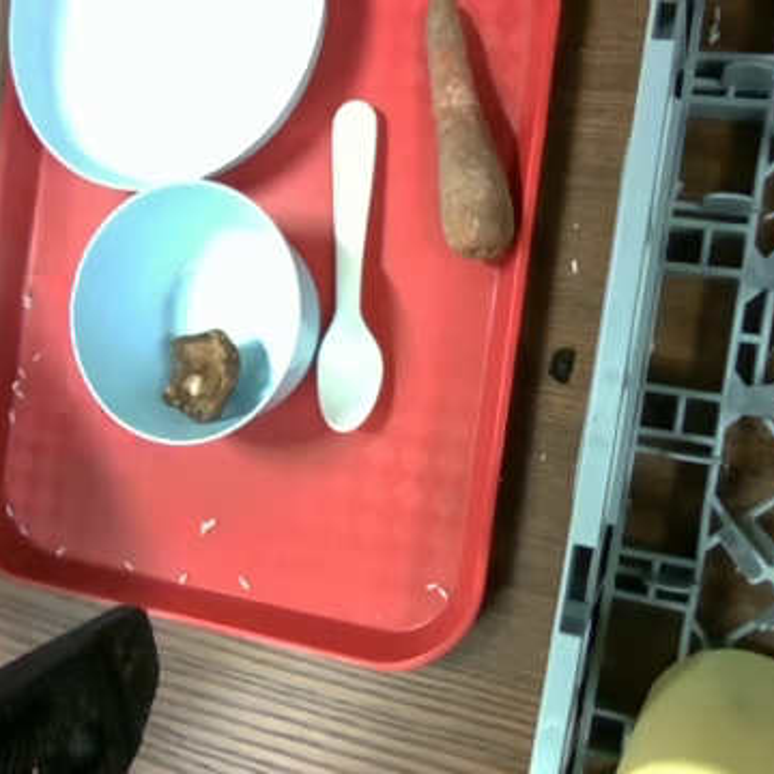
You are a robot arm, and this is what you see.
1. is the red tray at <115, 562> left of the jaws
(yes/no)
yes
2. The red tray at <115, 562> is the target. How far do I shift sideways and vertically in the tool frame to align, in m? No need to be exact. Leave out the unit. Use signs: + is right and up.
-0.19, -0.17
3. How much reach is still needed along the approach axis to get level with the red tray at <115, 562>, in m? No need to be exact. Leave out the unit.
0.23
